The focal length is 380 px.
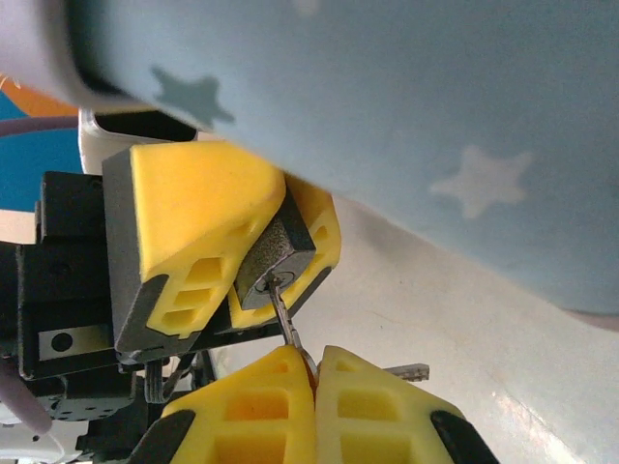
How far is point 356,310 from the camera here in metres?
0.215

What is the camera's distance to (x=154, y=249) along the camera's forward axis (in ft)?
0.276

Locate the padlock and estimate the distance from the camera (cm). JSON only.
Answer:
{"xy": [280, 253], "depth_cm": 9.0}

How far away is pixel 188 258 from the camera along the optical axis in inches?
3.40

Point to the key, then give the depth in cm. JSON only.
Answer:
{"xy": [283, 315], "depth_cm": 10.1}

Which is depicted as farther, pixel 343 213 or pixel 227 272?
pixel 343 213

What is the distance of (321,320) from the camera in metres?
0.250

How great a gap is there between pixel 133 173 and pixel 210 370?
0.468 metres

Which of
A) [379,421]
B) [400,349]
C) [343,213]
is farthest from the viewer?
[343,213]

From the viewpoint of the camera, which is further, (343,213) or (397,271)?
(343,213)

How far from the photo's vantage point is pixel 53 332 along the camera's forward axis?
123 mm

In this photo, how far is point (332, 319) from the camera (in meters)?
0.239

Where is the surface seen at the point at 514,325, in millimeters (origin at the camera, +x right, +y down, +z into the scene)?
(71, 32, 129)

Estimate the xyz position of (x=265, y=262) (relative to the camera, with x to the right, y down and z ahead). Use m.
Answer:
(-0.010, 0.007, 0.093)

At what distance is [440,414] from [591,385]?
74mm

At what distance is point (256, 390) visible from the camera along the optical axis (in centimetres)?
7.2

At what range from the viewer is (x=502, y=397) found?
13.0cm

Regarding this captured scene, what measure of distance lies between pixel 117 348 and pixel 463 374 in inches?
4.80

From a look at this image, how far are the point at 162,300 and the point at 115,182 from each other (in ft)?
0.125
